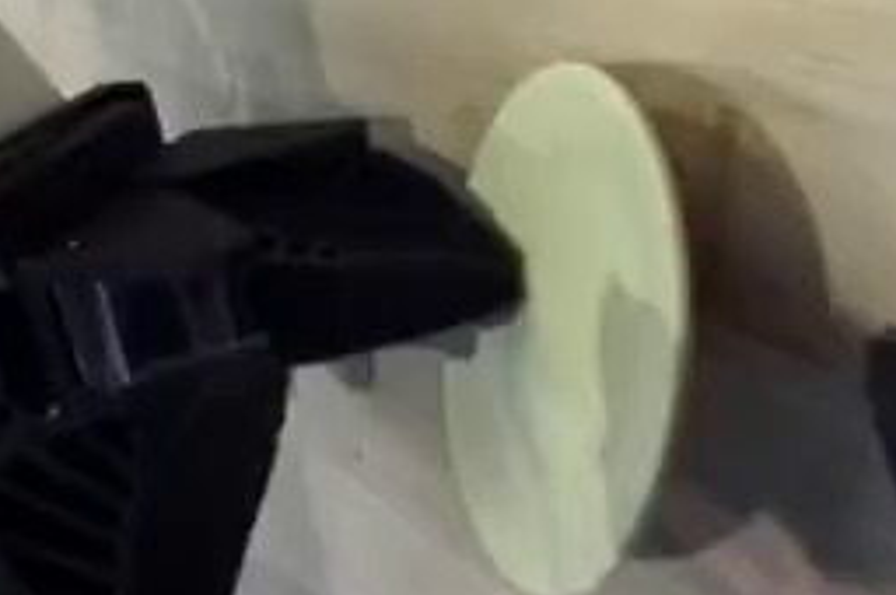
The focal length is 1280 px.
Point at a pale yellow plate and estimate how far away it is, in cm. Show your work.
Pixel: (568, 383)
Edges: (539, 593), (602, 75)
Apparent size = √((602 − 539)² + (593 − 75)²) = 522 px
Physical size ≈ 11.3 cm
Depth = focal length × physical size / apparent size = 1280 × 11.3 / 522 = 27.7 cm
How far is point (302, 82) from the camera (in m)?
0.375
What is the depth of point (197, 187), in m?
0.317
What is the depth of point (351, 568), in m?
0.375
